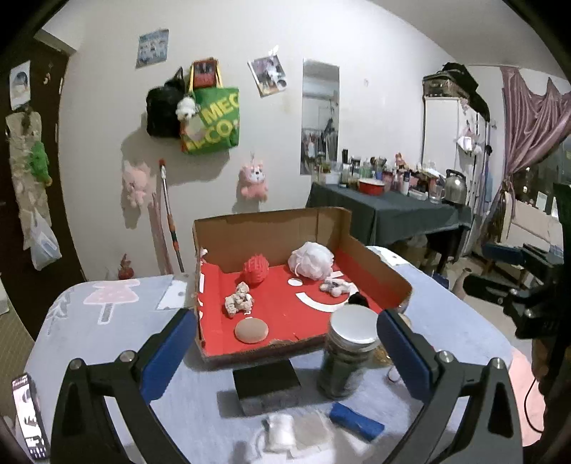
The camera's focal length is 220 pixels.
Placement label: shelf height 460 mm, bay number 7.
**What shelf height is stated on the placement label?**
The stated shelf height is 460 mm.

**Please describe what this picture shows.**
The picture shows a room in which a table holds an open box with a red interior and assorted small items, with black robotic arms at the edges, bags hanging on a white wall, and a cluttered dark-covered table in the background.

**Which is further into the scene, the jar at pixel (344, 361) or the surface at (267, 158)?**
The surface at (267, 158)

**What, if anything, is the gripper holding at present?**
The gripper does not appear to be holding anything.

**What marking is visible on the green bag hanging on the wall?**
The green bag has a multicoloured printed design on it.

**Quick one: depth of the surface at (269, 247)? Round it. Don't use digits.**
Fifty-one centimetres

